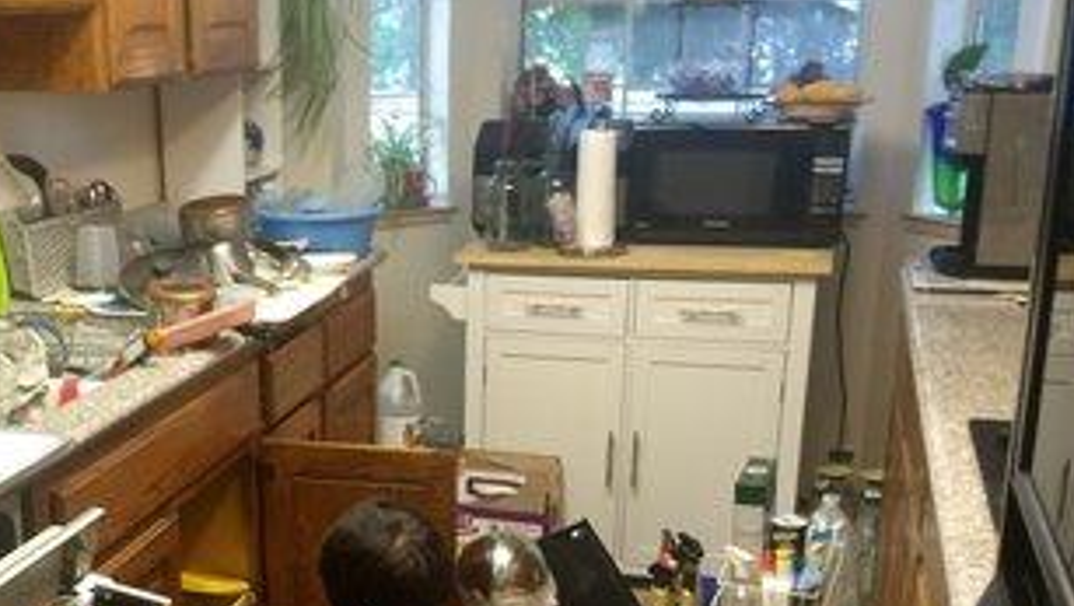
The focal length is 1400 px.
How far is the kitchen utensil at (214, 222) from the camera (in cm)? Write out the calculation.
Opposite edges: (178, 219), (250, 219)
Physical size ≈ 17.4 cm
Size in the image = 250 - 178 = 72 px
Depth = focal length × physical size / size in the image = 1400 × 17.4 / 72 = 338.3 cm
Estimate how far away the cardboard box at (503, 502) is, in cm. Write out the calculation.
Opposite edges: (455, 498), (566, 498)
Physical size ≈ 27.4 cm
Size in the image = 566 - 455 = 111 px
Depth = focal length × physical size / size in the image = 1400 × 27.4 / 111 = 345.6 cm
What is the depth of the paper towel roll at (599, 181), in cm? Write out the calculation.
Opposite edges: (597, 126), (595, 254)
Physical size ≈ 32.2 cm
Size in the image = √((597 - 595)² + (254 - 126)²) = 128 px
Depth = focal length × physical size / size in the image = 1400 × 32.2 / 128 = 352.2 cm
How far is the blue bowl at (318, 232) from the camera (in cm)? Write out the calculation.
Opposite edges: (257, 226), (377, 229)
Physical size ≈ 30.8 cm
Size in the image = √((377 - 257)² + (229 - 226)²) = 120 px
Depth = focal length × physical size / size in the image = 1400 × 30.8 / 120 = 359.3 cm
